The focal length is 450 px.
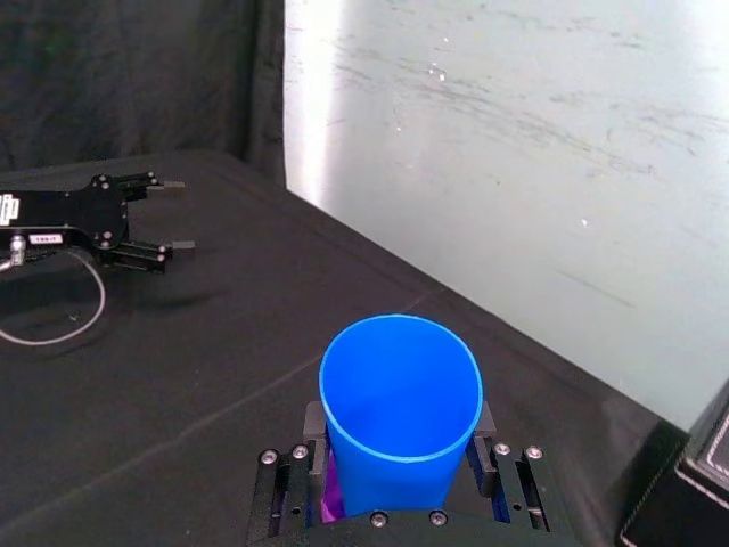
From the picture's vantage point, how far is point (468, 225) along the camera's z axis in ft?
2.69

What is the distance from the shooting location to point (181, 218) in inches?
24.10

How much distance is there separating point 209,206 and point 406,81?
44.2 cm

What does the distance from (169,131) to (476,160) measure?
55.1 cm

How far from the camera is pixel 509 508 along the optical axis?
142 millimetres

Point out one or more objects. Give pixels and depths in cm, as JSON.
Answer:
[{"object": "dark curtain", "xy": [137, 81], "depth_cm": 73.1}]

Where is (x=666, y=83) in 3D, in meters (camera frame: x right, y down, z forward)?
(0.361, -0.239, 0.539)

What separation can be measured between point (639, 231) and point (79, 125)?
0.85m

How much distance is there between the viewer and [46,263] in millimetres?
485

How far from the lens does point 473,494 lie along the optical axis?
320mm

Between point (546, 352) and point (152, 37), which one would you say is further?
point (152, 37)

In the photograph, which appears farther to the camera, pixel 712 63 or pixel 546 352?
pixel 712 63

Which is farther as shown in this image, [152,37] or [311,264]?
[152,37]

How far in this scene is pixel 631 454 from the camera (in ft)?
1.20

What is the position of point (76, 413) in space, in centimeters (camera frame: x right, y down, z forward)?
(-22.1, 10.0, 33.7)

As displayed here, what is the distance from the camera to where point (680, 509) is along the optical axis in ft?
0.85

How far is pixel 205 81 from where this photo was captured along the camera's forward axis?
2.656 feet

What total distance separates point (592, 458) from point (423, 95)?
0.67 m
